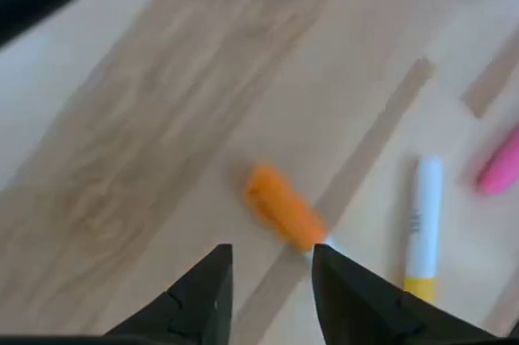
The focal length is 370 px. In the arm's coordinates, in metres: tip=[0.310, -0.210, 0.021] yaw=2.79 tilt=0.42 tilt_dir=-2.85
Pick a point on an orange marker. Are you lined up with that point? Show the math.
Orange marker: pixel (278, 206)
Spot straight below the gripper: (242, 243)
Error right in the picture ≈ 0.010 m
Error up in the picture ≈ 0.014 m
Picture right, in the arm's axes = (cos(yaw), sin(yaw)) = (cos(2.79), sin(2.79)) = (-0.939, 0.344)
Picture up, in the arm's axes = (-sin(yaw), cos(yaw)) = (-0.344, -0.939)
Move = error right × picture right + error up × picture up = 0.010 × (-0.939, 0.344) + 0.014 × (-0.344, -0.939) = (-0.014, -0.010) m
New position = tip + move = (0.310, -0.210) + (-0.014, -0.010) = (0.296, -0.220) m
Distance to move = √((-0.014)² + (-0.010)²) = 0.017 m
Lined up (within 0.02 m)? 0.017 < 0.02, so yes
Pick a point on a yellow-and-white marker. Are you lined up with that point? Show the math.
Yellow-and-white marker: pixel (420, 285)
Spot straight below the gripper: (242, 243)
Error right in the picture ≈ 0.076 m
Error up in the picture ≈ -0.022 m
Picture right, in the arm's axes = (cos(yaw), sin(yaw)) = (cos(2.79), sin(2.79)) = (-0.939, 0.344)
Picture up, in the arm's axes = (-sin(yaw), cos(yaw)) = (-0.344, -0.939)
Move = error right × picture right + error up × picture up = 0.076 × (-0.939, 0.344) + (-0.022) × (-0.344, -0.939) = (-0.064, 0.047) m
New position = tip + move = (0.310, -0.210) + (-0.064, 0.047) = (0.246, -0.163) m
Distance to move = √((-0.064)² + 0.047²) = 0.079 m
Lined up (within 0.02 m)? 0.079 ≥ 0.02, so no
